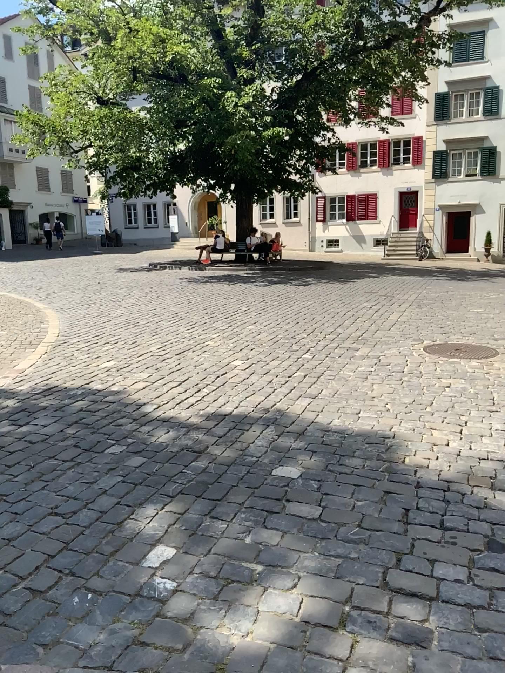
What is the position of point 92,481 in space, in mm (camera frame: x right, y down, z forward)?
(-942, 856, 3273)

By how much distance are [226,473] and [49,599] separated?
130cm

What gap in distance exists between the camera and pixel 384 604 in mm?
2188

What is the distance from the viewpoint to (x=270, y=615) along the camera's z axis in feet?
7.01

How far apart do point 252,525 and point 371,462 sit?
1.02m

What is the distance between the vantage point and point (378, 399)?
457 centimetres

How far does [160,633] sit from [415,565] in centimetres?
111

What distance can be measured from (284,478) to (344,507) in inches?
18.2

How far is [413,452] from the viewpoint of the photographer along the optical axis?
361 centimetres

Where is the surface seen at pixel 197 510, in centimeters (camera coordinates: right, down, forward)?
(-29, 92, 293)

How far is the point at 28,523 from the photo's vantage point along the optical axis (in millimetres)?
2834

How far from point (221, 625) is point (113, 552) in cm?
73

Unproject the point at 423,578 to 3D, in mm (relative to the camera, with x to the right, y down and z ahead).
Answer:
(708, 1017, 2338)

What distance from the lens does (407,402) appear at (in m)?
4.50

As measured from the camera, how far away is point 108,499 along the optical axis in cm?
306

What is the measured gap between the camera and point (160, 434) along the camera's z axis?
400cm

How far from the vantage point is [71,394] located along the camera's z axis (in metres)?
4.90
